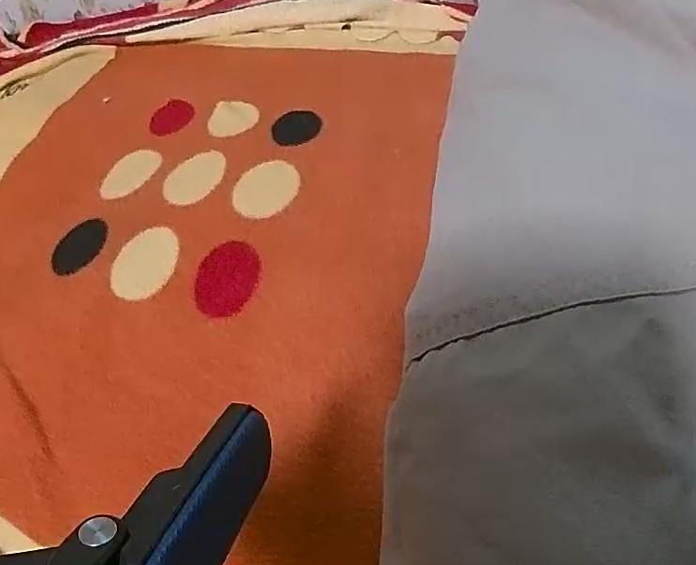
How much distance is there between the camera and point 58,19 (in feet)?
1.565

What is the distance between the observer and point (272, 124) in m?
0.282

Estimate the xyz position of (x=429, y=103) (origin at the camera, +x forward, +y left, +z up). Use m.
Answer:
(0.284, -0.040, 0.092)

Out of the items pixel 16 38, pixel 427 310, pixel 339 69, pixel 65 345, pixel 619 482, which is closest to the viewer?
pixel 619 482

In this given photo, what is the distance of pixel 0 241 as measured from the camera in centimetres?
23.9

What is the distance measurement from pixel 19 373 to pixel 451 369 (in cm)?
16.9

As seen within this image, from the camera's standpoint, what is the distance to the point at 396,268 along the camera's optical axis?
208 mm

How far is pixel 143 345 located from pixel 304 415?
6.6 cm

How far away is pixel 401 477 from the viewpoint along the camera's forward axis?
10.9cm

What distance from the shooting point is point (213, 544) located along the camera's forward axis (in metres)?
0.091

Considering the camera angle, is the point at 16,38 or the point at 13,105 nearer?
the point at 13,105

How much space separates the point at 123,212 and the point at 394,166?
0.124m

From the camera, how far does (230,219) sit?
23.6 cm

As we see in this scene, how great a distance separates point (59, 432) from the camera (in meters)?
0.179

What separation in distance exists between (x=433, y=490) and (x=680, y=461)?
49 millimetres

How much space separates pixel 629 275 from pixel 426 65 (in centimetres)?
23.1

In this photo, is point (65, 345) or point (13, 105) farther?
point (13, 105)

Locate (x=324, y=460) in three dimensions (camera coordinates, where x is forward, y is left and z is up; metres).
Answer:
(0.164, 0.008, -0.052)

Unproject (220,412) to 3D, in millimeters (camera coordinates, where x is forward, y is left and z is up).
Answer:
(177, 42, -40)

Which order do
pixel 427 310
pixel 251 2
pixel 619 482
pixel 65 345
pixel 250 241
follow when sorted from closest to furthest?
pixel 619 482 → pixel 427 310 → pixel 65 345 → pixel 250 241 → pixel 251 2

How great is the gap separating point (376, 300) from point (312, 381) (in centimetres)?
3.7

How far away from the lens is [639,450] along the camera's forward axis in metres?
0.096

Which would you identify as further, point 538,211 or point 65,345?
point 65,345
